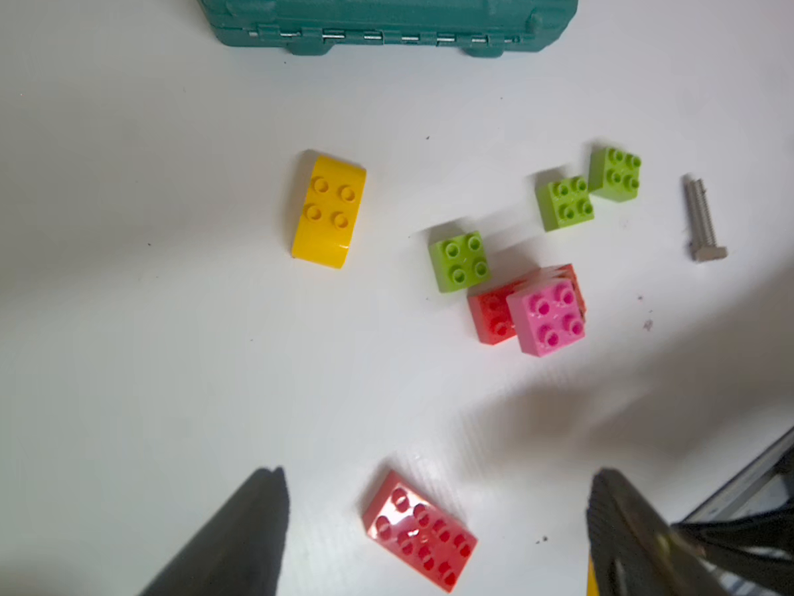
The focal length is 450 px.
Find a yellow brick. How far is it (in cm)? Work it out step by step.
Location: (336, 184)
Edges: (304, 205), (356, 219)
Apparent size = sqrt((356 - 304)^2 + (219 - 205)^2) = 54 px
Actual size: about 3.1 cm
Depth = focal length * actual size / apparent size = 450 * 3.1 / 54 = 25.8 cm
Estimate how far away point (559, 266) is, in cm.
29.8
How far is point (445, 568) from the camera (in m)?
0.259
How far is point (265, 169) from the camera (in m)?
0.272
